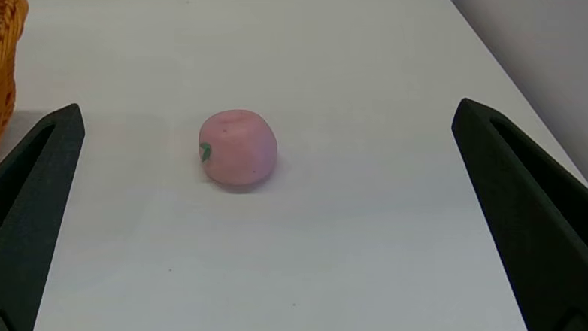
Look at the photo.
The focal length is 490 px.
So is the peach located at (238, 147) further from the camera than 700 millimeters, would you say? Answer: no
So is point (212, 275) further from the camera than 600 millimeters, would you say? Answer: no
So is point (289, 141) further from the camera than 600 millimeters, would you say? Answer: no
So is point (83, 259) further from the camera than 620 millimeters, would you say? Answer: no
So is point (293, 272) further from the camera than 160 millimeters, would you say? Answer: yes
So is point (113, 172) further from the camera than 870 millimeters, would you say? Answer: no
